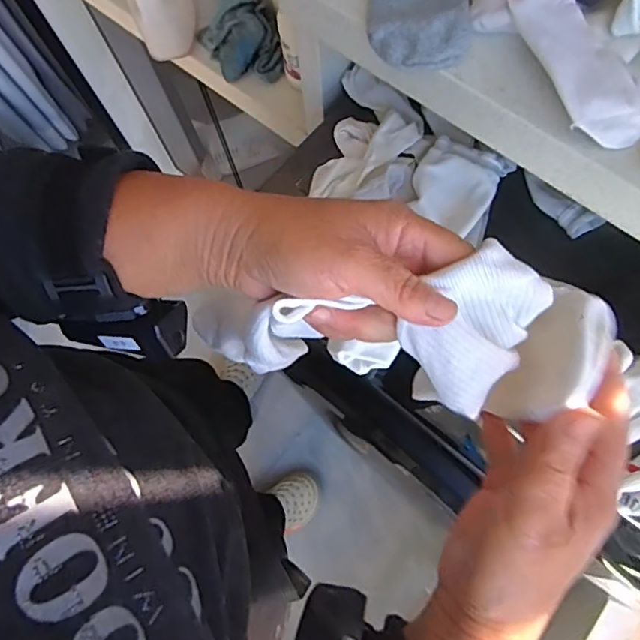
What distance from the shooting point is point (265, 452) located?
128.3 centimetres

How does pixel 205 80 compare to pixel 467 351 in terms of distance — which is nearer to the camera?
pixel 467 351

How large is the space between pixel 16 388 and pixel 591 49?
0.397 meters

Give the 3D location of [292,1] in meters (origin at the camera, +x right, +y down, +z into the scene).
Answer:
(-0.022, -0.263, 0.434)

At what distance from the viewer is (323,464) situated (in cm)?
126.8

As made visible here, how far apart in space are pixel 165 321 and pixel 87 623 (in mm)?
158

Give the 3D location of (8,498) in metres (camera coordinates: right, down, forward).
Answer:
(-0.113, 0.064, 0.210)

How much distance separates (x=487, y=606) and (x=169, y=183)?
0.242 meters

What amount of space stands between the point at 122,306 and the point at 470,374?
0.598 feet

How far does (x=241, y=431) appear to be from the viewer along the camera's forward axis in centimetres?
120.6

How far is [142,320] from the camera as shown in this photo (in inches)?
12.63

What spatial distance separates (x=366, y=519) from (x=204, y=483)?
0.949m

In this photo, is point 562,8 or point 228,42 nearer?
point 562,8

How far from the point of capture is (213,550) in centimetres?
30.9

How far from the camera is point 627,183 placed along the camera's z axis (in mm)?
355

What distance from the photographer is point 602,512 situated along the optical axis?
0.245 metres

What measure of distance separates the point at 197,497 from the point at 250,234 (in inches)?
6.33

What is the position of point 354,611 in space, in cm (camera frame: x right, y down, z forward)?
(1.8, 14.6, 28.4)

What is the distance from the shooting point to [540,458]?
0.751 feet

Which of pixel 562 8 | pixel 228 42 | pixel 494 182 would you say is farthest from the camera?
pixel 228 42

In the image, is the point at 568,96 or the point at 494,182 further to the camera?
the point at 494,182

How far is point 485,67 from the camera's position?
0.389 metres

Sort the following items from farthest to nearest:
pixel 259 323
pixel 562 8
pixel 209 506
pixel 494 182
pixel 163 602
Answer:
pixel 494 182 > pixel 562 8 > pixel 209 506 > pixel 259 323 > pixel 163 602
